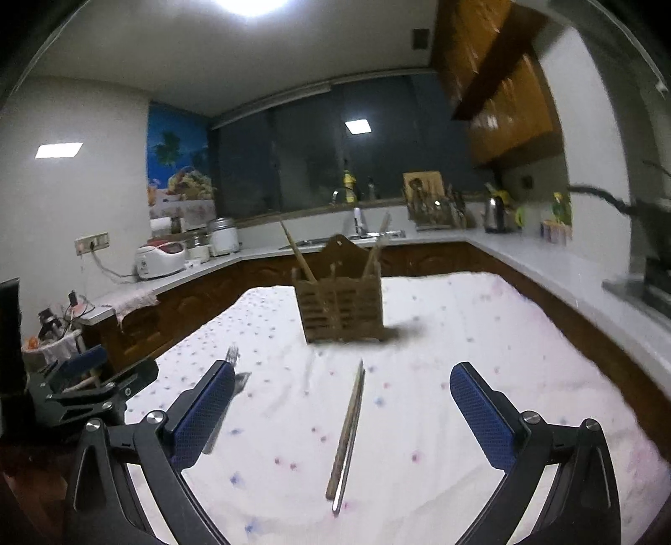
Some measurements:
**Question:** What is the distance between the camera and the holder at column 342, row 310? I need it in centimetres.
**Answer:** 44.2

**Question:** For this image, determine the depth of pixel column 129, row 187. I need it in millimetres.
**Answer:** 1203

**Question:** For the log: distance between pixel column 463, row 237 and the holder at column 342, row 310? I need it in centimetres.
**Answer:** 113.0

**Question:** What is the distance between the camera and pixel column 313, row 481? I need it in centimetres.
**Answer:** 18.8

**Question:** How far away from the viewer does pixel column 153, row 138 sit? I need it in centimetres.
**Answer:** 142.3

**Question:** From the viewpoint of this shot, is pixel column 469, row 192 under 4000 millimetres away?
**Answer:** yes

